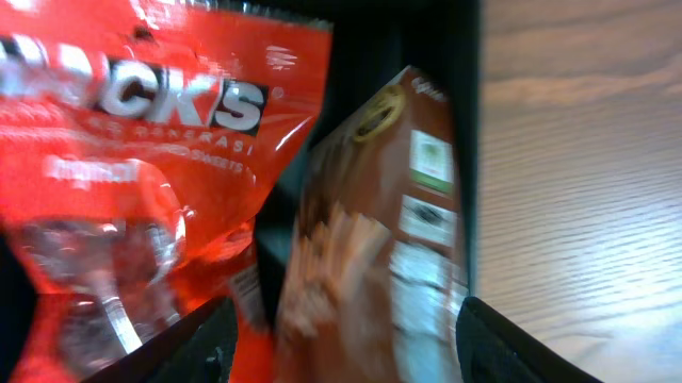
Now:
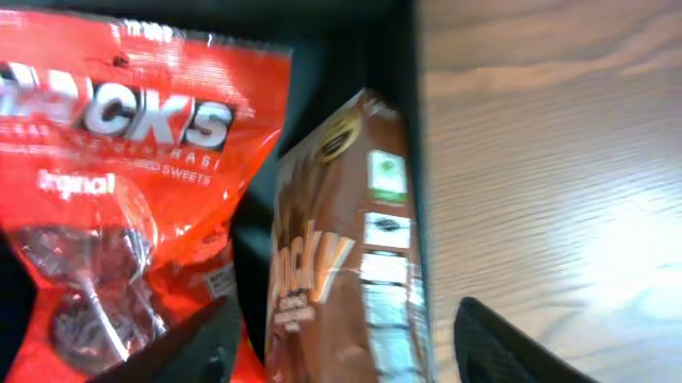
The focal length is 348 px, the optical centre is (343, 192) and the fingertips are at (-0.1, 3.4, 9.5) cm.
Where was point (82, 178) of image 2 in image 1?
[99, 164]
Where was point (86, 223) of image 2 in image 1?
[105, 216]
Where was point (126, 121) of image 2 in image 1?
[146, 102]
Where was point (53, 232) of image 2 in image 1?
[64, 228]
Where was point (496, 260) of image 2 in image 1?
[521, 283]
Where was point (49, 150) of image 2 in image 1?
[60, 134]
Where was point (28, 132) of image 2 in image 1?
[35, 113]
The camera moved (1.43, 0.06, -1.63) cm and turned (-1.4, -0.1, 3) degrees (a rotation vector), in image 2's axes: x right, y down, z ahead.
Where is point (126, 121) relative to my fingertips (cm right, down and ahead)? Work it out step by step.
In image 1: (146, 102)
Lens distortion: small, but the point shifts too little to triangulate reliably
Estimated depth ≈ 12.4 cm
Right of the camera ≈ -7.9 cm
Down from the camera ≈ -2.5 cm
From the fingertips = (right, down, depth) - fingertips = (-7.9, -2.5, 12.4) - (-0.1, 3.4, 9.5) = (-7.8, -5.9, 2.9) cm
Between the fingers? no
